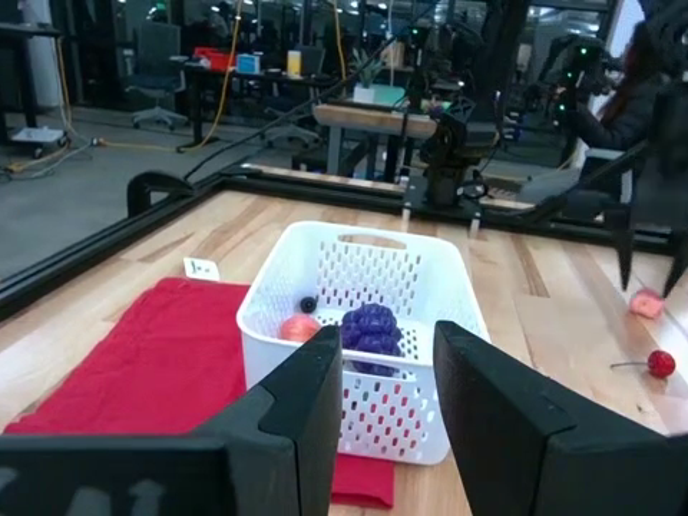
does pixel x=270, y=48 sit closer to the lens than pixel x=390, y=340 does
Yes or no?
no
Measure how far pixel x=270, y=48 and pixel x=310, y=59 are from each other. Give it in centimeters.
49.1
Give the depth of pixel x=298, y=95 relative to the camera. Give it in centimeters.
441.0
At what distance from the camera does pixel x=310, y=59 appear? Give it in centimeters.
406.4
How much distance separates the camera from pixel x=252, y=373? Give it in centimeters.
27.9
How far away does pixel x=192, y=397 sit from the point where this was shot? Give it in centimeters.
33.3
